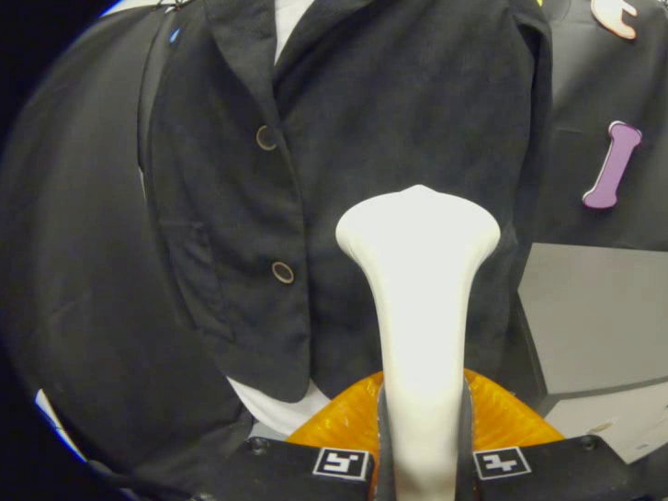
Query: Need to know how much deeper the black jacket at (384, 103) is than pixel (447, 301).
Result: Approximately 8.2 cm.
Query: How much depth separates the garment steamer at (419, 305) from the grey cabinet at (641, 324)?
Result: Approximately 5.7 cm.
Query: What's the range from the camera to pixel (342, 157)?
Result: Approximately 21.9 cm.
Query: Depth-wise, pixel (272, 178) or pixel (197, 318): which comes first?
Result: Pixel (272, 178).
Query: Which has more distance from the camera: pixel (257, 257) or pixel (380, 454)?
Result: Pixel (257, 257).
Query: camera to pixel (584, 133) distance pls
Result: Approximately 48.0 cm.
